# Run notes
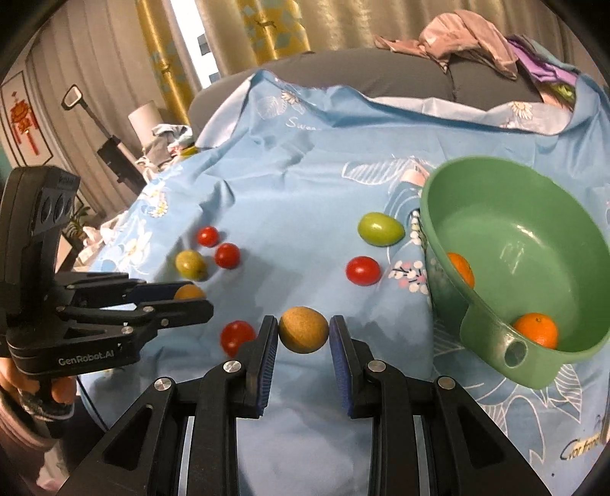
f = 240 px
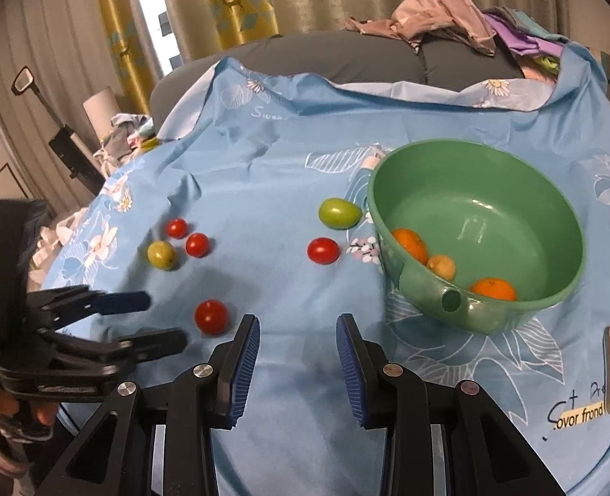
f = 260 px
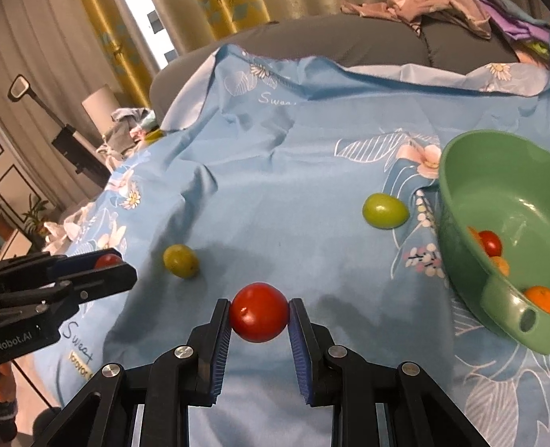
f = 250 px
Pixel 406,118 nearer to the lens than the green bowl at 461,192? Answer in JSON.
{"result": false}

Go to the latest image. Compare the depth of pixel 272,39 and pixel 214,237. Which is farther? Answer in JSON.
{"result": "pixel 272,39"}

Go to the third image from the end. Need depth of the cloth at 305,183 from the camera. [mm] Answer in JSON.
{"result_mm": 309}

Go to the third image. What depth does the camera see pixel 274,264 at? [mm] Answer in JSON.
{"result_mm": 233}

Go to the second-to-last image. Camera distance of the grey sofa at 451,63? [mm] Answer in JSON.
{"result_mm": 423}

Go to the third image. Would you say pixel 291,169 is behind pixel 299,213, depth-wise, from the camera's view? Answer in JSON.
{"result": true}

